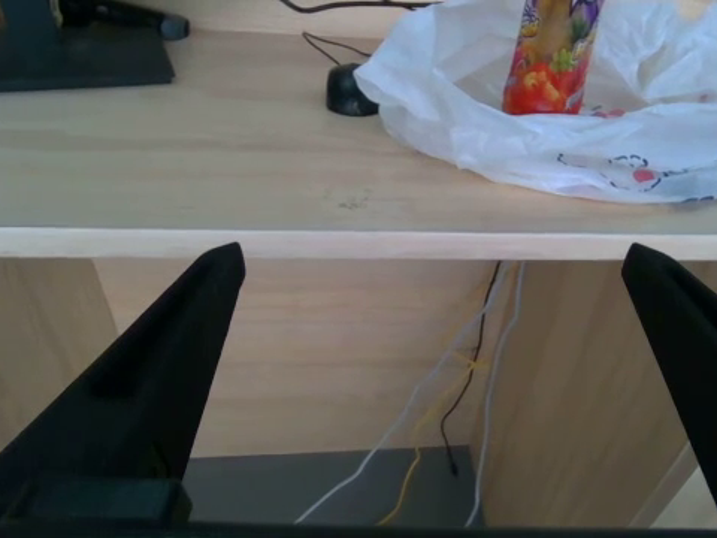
Determine whether the spot at (x=205, y=474) is positioned at a distance of less than 0.5 m from the camera. True or false?
=> false
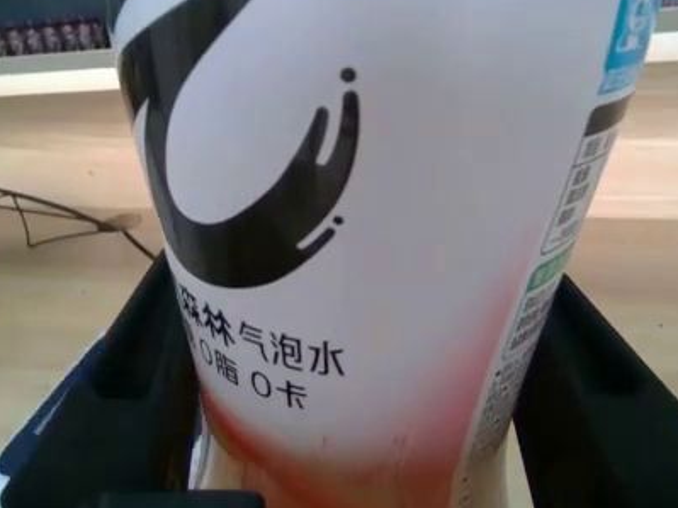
Determine whether the spot at (x=165, y=386) is positioned at a distance of less than 0.04 m from the camera. True or false?
=> false
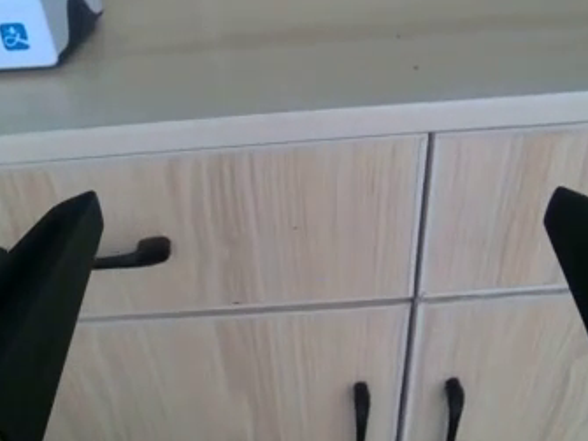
Determine whether the spot at (x=0, y=2) is positioned at a distance of less than 0.66 m from the camera. True or false?
=> true
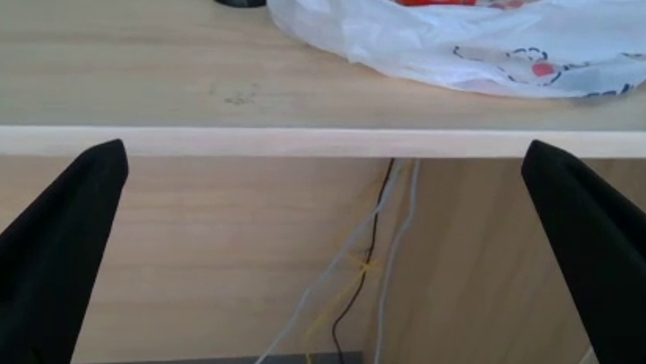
Determine whether the spot at (x=314, y=27) is positioned at a distance of less than 0.17 m from the camera. True or false?
=> false
